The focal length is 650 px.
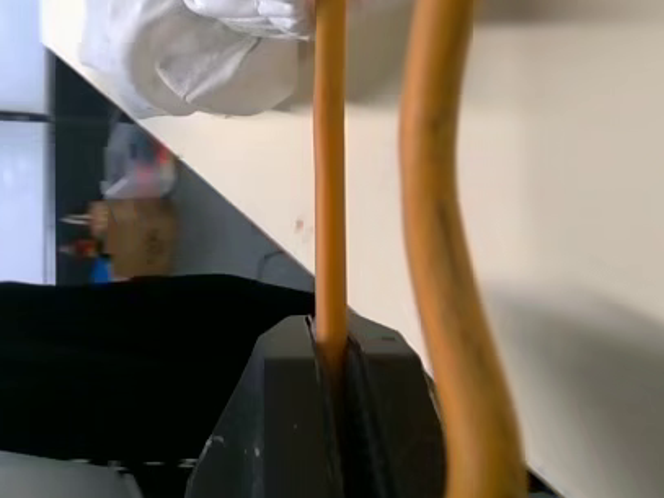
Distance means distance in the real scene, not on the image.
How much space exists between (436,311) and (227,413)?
26 millimetres

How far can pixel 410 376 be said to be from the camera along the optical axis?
0.072 metres

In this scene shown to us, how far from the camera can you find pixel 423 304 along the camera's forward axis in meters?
0.063

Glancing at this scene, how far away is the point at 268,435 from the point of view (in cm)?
6.3

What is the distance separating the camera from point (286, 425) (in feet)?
0.209

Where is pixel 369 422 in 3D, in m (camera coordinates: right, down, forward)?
(0.004, 0.018, 0.066)

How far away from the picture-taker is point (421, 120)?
0.213 feet

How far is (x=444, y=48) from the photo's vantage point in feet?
0.211

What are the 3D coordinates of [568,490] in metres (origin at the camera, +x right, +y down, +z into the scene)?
(0.034, 0.035, 0.095)

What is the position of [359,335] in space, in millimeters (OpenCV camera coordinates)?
(3, 11, 81)

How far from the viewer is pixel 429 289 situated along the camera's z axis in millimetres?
62

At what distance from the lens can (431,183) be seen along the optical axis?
6.4cm

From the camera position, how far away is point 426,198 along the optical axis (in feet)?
0.210
